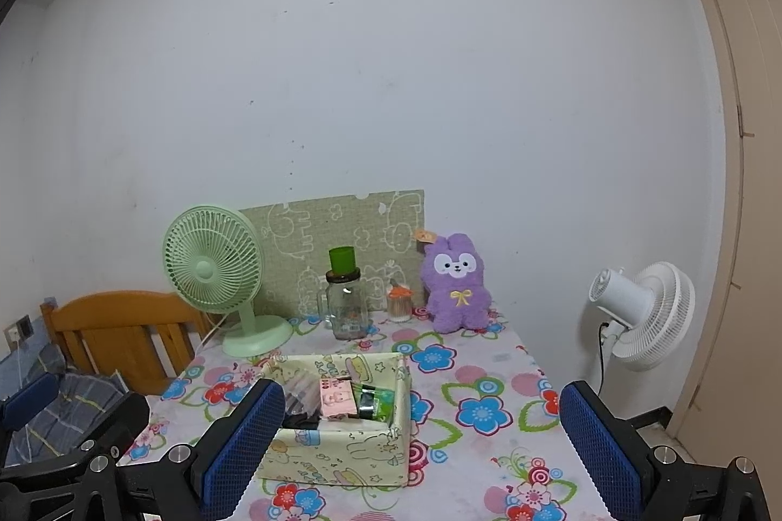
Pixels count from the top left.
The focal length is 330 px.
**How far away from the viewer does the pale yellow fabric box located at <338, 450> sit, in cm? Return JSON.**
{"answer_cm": 30.4}

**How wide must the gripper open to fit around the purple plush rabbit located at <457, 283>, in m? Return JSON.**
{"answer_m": 0.128}

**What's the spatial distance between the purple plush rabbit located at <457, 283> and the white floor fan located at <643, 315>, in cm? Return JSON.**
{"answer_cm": 46.9}

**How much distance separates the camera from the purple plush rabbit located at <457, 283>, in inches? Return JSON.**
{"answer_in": 26.9}

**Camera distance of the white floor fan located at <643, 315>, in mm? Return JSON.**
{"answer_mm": 673}

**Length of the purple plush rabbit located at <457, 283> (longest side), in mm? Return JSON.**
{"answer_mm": 217}

